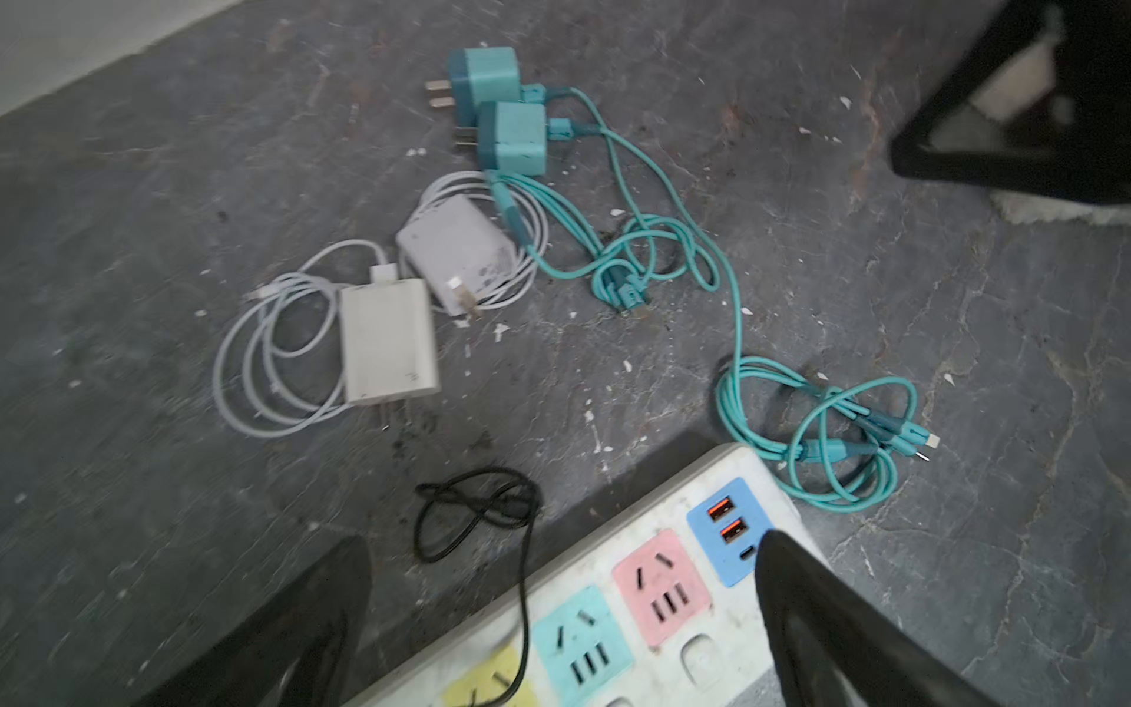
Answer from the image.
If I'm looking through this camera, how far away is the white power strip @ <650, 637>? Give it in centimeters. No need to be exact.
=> Estimated at 17 centimeters.
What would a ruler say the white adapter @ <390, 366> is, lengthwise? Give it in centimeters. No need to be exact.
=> I make the white adapter @ <390, 366> about 8 centimeters.
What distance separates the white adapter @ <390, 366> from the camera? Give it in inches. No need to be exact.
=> It's roughly 8 inches from the lens.
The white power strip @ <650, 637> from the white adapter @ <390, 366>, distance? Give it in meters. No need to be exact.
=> It's about 0.17 meters.
